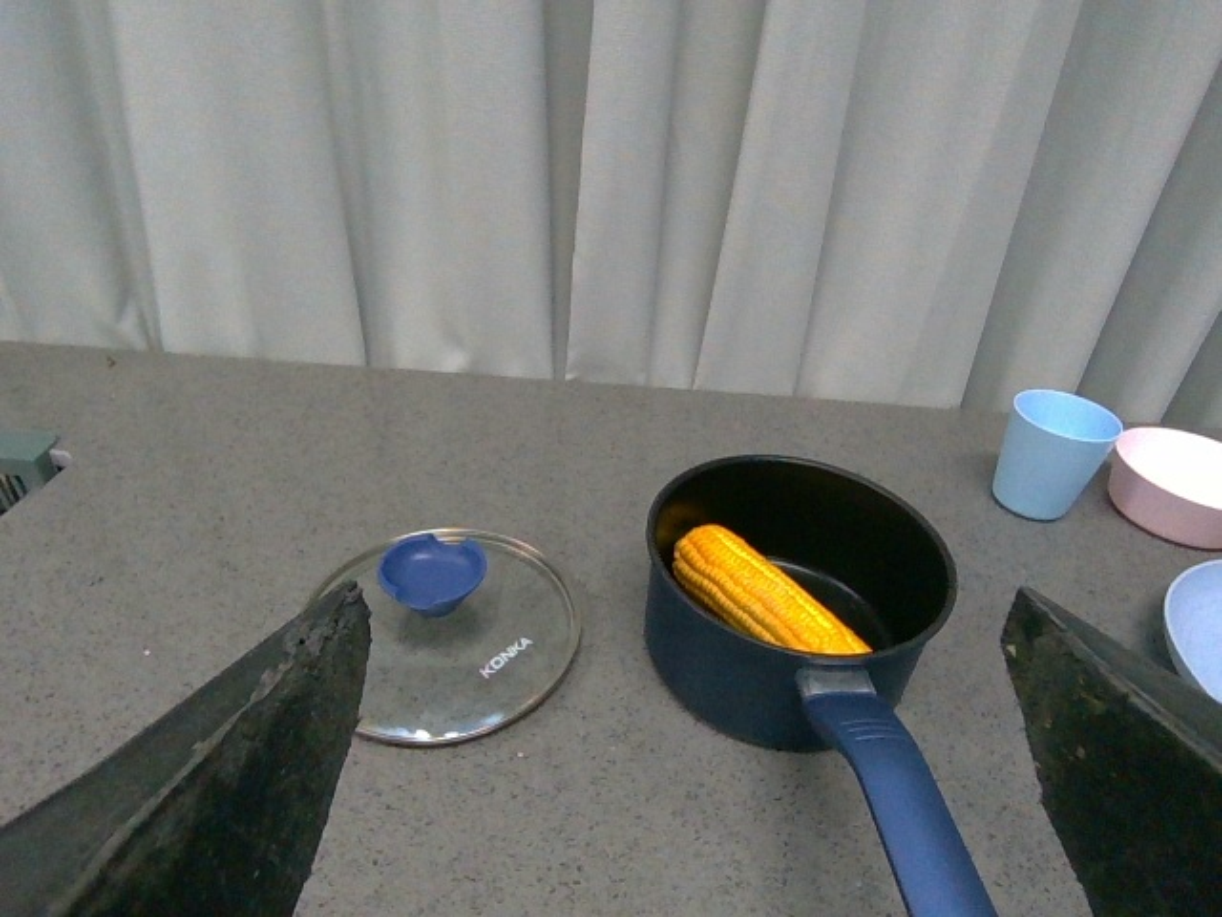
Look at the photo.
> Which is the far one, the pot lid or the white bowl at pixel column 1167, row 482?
white bowl
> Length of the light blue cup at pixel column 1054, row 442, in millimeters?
107
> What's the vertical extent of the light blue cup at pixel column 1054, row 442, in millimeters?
81
